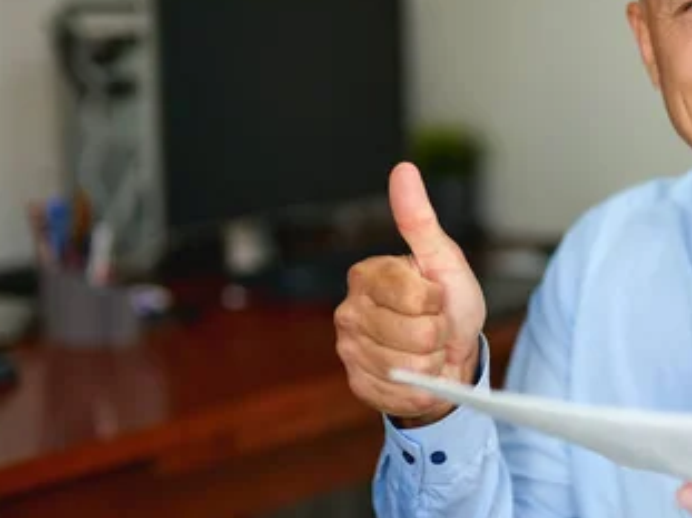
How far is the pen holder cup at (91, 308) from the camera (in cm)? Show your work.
Opposite edges: (41, 317), (139, 317)
Real span across the line of sight ≈ 13.2 cm
Apparent span = 139 - 41 = 98 px
Focal length ≈ 1440 px
Depth = focal length × real span / apparent span = 1440 × 13.2 / 98 = 194.0 cm
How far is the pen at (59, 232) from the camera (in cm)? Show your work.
Opposite edges: (58, 196), (58, 261)
Real span across the line of sight ≈ 9.1 cm
Apparent span = 261 - 196 = 65 px
Depth = focal length × real span / apparent span = 1440 × 9.1 / 65 = 201.6 cm
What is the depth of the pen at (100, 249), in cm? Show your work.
Opposite edges: (106, 220), (95, 287)
Real span across the line of sight ≈ 9.4 cm
Apparent span = √((106 - 95)² + (287 - 220)²) = 68 px
Depth = focal length × real span / apparent span = 1440 × 9.4 / 68 = 199.1 cm
